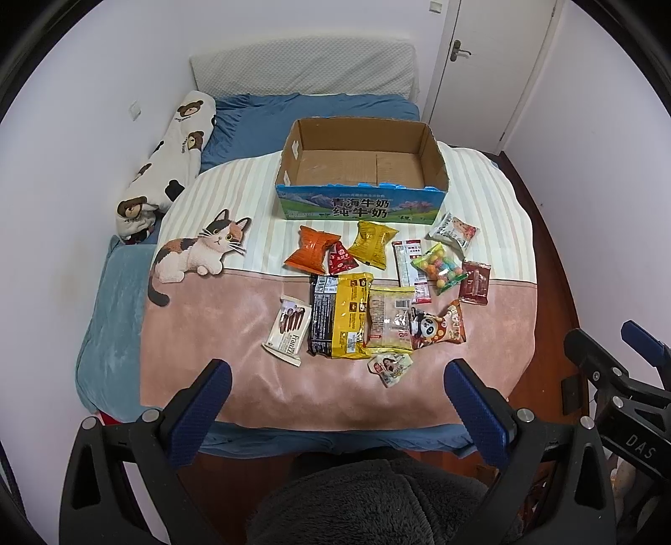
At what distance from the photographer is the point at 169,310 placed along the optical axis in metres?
0.47

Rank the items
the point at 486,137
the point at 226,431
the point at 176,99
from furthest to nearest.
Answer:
the point at 486,137 > the point at 176,99 > the point at 226,431

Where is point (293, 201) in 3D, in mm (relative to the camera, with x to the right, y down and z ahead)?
(-83, -168, 503)

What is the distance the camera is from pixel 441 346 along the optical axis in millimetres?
454

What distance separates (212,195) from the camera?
1.927 feet

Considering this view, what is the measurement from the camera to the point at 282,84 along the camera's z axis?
50.63 inches

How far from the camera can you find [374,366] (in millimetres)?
453

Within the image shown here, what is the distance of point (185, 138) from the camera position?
1.08m

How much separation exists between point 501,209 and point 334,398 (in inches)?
23.42

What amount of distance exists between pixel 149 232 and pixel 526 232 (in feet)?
4.45

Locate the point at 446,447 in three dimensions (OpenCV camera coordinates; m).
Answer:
(0.371, 0.539, 0.665)

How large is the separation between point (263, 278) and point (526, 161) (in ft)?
7.04

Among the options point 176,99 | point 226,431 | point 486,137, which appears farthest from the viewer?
point 486,137

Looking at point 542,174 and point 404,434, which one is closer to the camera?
point 404,434

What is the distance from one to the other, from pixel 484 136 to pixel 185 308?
2216 millimetres

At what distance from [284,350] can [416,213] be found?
0.38 m

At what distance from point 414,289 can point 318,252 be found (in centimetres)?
20.4

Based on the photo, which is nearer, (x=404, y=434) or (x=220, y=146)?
(x=404, y=434)

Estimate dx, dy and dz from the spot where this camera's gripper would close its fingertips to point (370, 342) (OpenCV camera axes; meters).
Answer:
(0.066, 0.071, 0.327)

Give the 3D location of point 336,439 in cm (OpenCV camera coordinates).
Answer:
(0.7, 42.1, 60.7)

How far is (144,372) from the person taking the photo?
16.64 inches

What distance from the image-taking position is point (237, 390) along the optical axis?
1.438 ft

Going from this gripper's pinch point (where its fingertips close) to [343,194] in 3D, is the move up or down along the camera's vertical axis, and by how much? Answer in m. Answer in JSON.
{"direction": "up", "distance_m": 0.208}

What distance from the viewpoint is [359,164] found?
0.63 m

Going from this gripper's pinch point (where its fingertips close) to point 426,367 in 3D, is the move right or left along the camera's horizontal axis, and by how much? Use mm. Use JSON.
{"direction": "right", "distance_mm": 174}

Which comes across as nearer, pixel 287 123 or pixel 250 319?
pixel 250 319

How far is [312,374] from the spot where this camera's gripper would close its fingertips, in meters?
0.35
